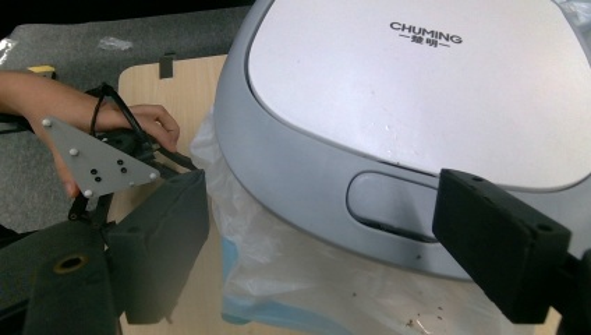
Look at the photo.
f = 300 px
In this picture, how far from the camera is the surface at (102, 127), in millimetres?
293 mm
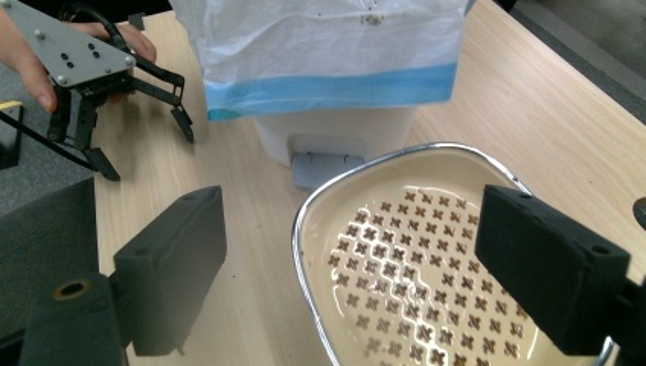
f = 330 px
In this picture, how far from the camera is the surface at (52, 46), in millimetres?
264 mm
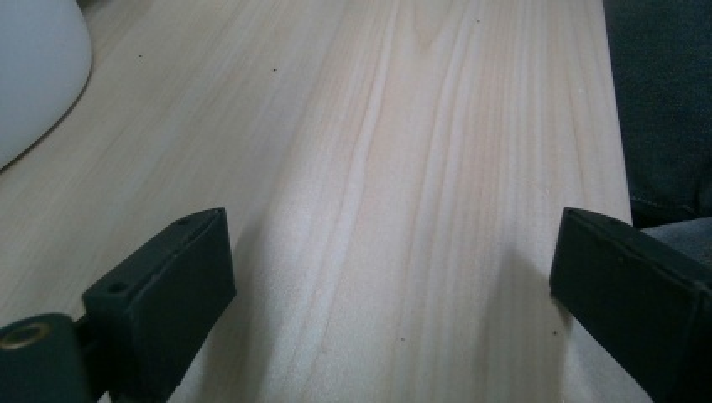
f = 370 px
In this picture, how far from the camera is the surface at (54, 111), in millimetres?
120 mm
